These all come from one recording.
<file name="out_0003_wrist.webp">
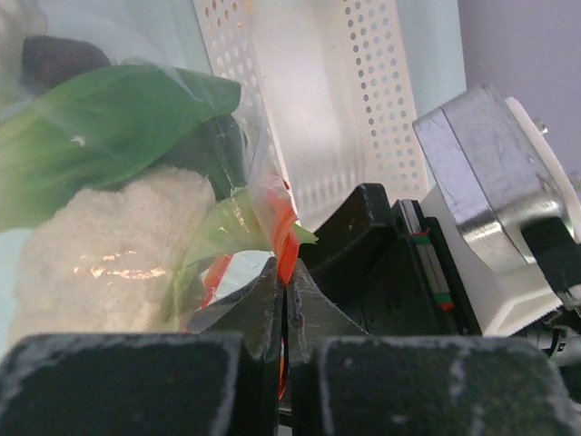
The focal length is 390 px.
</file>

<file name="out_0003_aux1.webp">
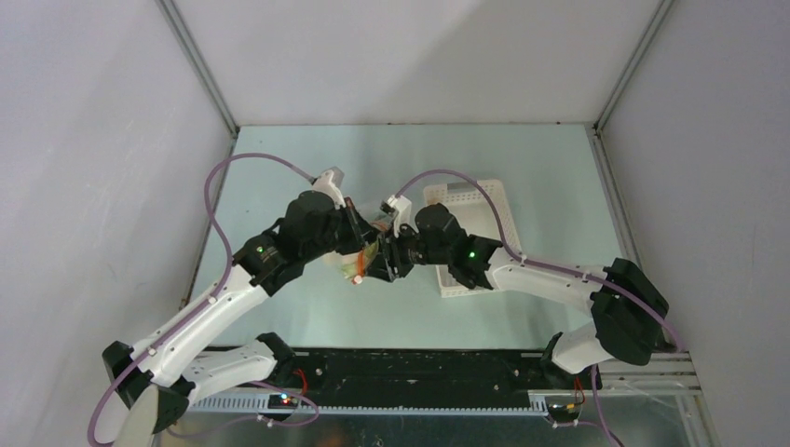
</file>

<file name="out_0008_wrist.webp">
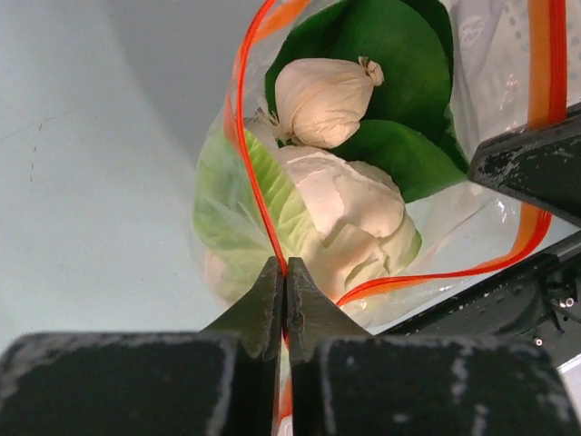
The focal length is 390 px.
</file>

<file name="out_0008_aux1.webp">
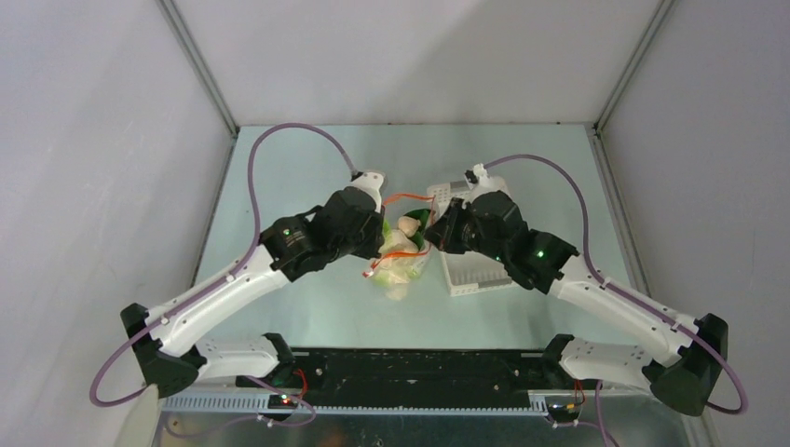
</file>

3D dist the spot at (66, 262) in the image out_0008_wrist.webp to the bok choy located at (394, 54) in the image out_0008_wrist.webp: 32 cm
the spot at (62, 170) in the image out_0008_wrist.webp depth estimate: 34 cm
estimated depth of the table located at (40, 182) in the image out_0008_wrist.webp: 34 cm
